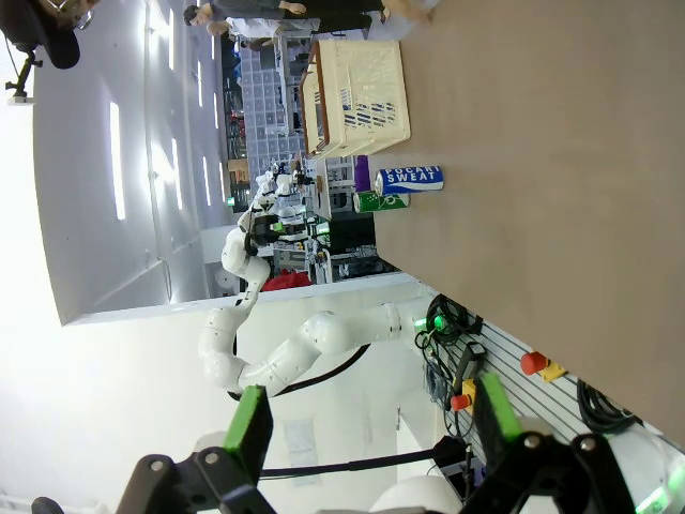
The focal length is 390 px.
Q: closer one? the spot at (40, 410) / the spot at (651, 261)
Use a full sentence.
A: Comparing how far the spot at (40, 410) and the spot at (651, 261) are from the camera, the nearer is the spot at (651, 261).
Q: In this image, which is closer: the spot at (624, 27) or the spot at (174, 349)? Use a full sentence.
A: The nearer to the camera, of the spot at (624, 27) and the spot at (174, 349), is the spot at (624, 27).
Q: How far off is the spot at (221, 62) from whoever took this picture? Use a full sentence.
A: Measured from the camera, the spot at (221, 62) is 21.0 ft away.
